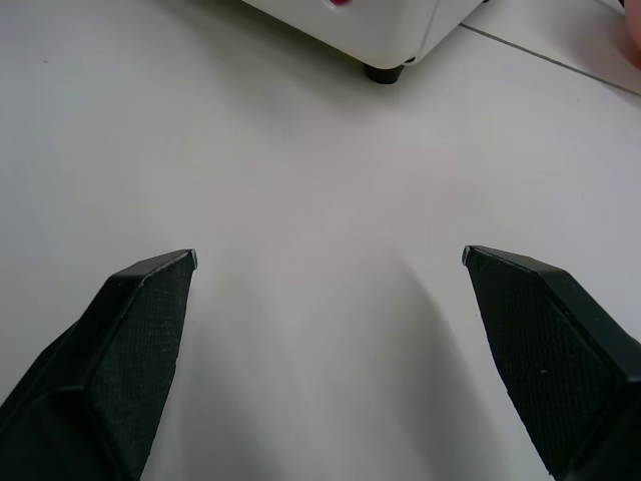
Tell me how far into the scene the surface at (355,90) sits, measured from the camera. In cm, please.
16.9 centimetres
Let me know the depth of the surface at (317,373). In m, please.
0.104 metres
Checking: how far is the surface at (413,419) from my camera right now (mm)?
99 millimetres
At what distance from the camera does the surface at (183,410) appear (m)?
0.095 metres
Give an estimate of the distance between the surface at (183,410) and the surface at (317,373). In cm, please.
3.4 centimetres
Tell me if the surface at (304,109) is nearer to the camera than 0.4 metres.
Yes
